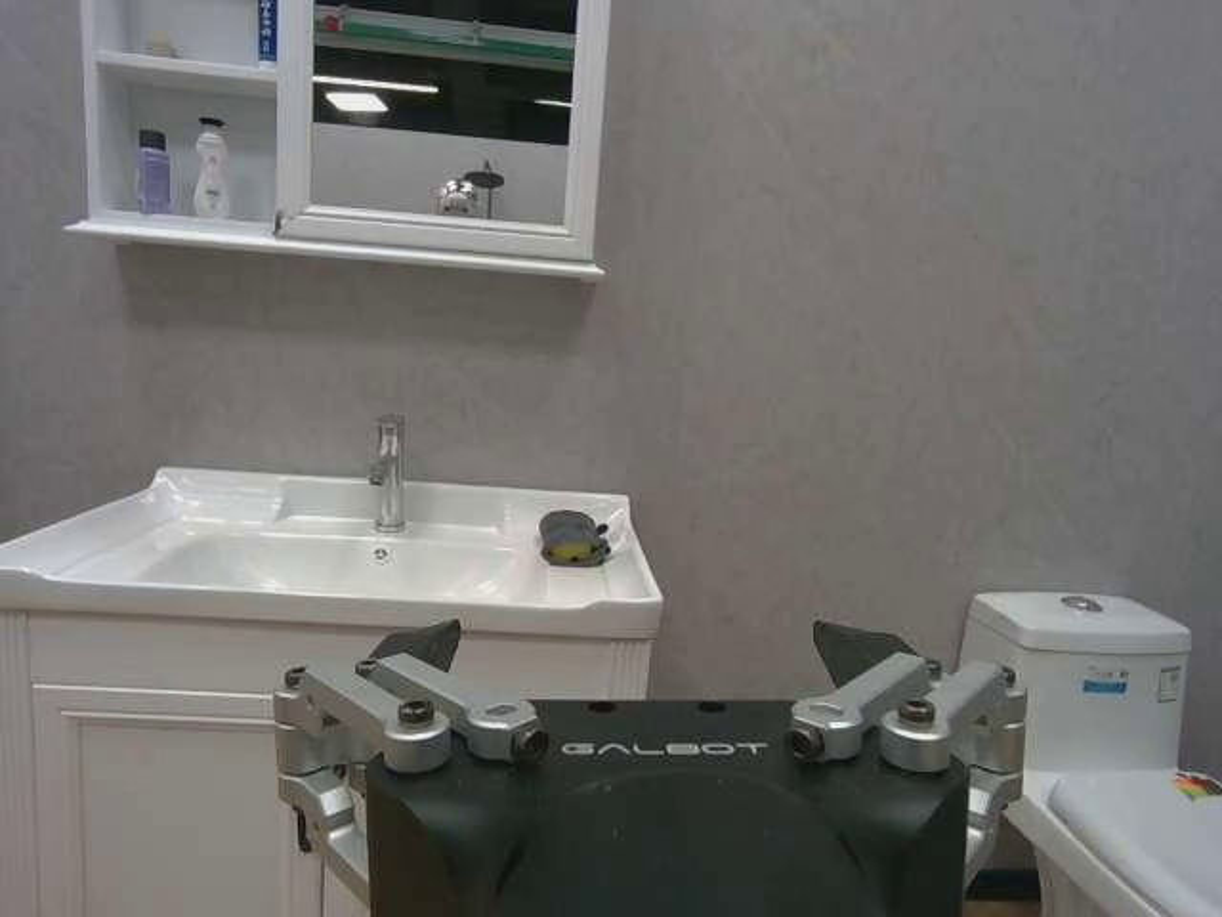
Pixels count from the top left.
estimated width of the towel at [569, 537] ... 0.10m
direct distance the toilet at [1070, 660]–the towel at [569, 537] ... 0.89m
